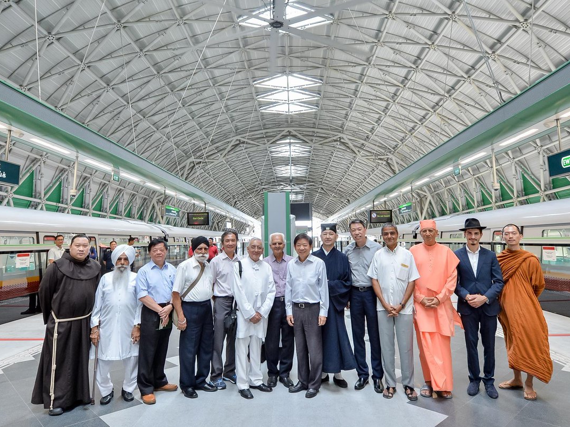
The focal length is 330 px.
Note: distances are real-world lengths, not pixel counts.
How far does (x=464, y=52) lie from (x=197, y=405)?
1710 cm

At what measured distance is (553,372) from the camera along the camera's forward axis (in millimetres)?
4059

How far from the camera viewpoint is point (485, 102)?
54.1 ft

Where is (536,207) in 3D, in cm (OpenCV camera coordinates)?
(581, -13, 761)

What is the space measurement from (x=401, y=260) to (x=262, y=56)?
17.4 metres

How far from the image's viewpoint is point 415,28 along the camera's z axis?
14.1 metres

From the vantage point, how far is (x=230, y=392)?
3607mm

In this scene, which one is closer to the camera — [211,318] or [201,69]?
[211,318]

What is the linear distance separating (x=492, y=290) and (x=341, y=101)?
2134cm

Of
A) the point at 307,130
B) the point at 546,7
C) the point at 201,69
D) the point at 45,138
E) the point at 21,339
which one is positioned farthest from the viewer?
the point at 307,130

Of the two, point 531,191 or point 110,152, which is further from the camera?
point 531,191

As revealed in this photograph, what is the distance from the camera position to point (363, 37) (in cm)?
1515

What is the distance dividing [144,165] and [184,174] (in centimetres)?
1976

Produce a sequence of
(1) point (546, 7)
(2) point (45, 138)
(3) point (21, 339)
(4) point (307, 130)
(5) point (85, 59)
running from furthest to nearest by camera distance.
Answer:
(4) point (307, 130) → (5) point (85, 59) → (1) point (546, 7) → (2) point (45, 138) → (3) point (21, 339)

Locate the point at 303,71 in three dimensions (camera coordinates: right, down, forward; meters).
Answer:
(1.07, -8.34, 19.18)

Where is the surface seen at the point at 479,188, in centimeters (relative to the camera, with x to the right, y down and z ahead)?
(1448, -184, 2442)

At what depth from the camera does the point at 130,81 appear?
53.5 feet

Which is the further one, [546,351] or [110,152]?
[110,152]

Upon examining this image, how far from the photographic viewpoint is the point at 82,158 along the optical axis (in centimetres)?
807

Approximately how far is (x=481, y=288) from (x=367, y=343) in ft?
7.59

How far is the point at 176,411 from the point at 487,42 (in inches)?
657

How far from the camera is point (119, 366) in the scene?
449 cm

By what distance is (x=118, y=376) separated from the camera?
160 inches
